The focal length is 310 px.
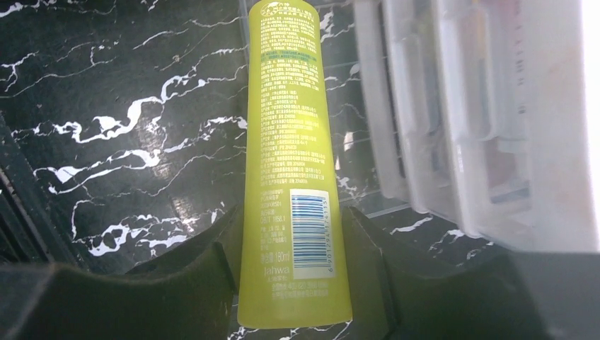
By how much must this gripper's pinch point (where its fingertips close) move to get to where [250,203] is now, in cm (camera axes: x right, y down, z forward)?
(-1.9, -0.6, -2.0)

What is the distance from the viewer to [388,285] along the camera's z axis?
6.8 centimetres

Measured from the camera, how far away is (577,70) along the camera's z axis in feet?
0.423

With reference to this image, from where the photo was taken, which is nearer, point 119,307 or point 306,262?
point 119,307

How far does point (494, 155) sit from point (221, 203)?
0.817 feet

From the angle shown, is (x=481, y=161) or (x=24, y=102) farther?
(x=24, y=102)

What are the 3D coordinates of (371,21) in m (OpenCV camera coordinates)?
(0.076, -0.163, 0.328)

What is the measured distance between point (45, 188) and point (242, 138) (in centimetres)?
19.2

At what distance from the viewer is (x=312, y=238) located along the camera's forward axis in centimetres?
11.6

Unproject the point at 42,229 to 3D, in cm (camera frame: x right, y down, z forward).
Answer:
(-25.0, 5.4, 29.3)

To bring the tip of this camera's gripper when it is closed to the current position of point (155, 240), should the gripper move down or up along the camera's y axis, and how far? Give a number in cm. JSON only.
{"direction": "down", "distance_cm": 5.1}

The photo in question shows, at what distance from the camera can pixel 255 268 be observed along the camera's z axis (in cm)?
11.4

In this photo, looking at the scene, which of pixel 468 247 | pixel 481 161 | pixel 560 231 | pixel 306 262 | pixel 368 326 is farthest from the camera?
pixel 468 247

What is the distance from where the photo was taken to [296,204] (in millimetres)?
121

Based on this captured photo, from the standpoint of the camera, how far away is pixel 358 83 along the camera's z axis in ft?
1.108

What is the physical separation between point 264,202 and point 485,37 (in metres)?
0.164

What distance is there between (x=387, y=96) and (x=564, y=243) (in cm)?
23.0

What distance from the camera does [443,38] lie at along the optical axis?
0.203 meters

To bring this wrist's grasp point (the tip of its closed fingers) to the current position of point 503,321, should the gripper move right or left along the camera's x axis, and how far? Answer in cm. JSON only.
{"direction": "right", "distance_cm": 2.5}

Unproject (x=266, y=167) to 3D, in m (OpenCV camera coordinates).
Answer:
(-0.015, -0.002, 0.131)

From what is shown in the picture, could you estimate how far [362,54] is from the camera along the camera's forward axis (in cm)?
33.0

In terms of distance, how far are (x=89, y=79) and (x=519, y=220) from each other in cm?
36.9

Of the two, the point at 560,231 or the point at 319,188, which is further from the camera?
the point at 560,231

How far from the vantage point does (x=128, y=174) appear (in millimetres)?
302

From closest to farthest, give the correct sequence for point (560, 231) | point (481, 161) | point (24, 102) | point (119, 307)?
point (119, 307) → point (560, 231) → point (481, 161) → point (24, 102)

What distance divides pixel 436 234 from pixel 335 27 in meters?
0.273

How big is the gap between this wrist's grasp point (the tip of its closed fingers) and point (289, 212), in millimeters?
30
